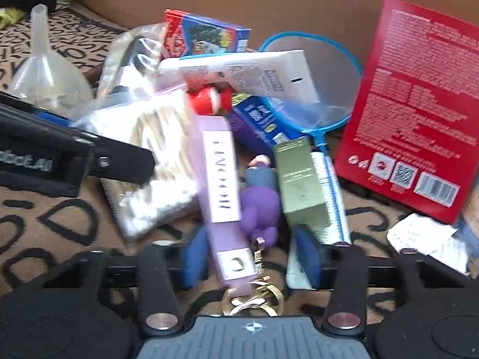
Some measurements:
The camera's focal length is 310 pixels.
1. Check whether the width of the purple keychain strap seen at (216,165) is under 5 centimetres.
Yes.
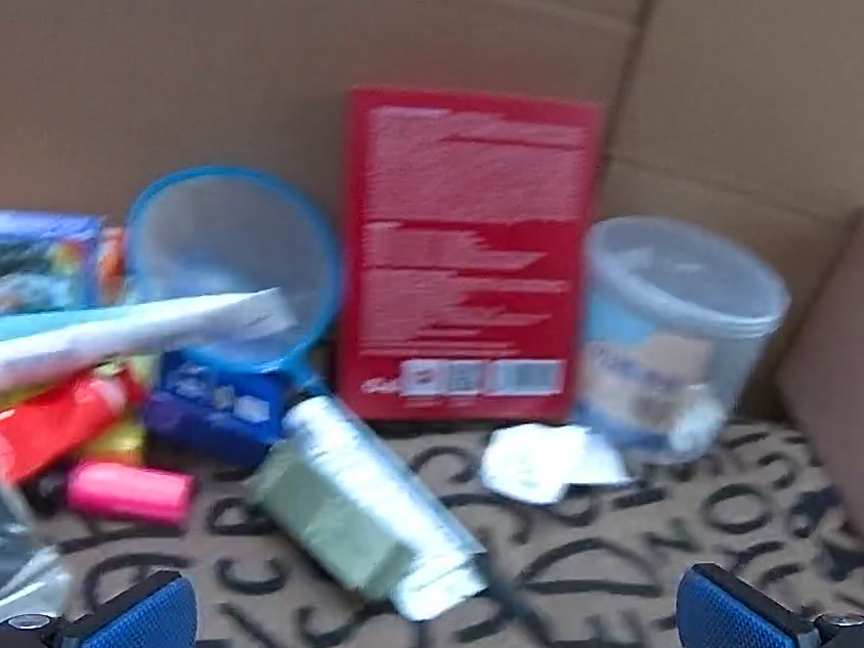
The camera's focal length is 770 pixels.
2. Check whether the width of the red box seen at (468,193) is under 13 centimetres.
Yes.
